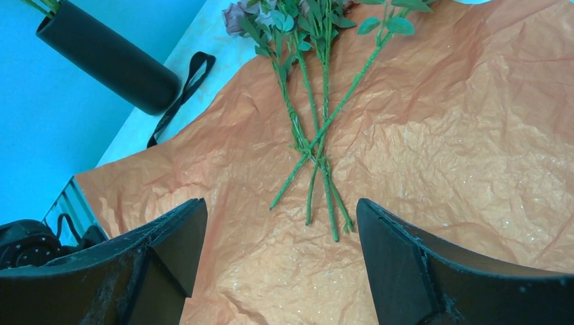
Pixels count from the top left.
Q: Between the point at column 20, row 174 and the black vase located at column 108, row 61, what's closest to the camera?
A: black vase located at column 108, row 61
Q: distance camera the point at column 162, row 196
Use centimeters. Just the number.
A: 43.6
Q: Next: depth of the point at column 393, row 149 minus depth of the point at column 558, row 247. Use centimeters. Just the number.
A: 8.8
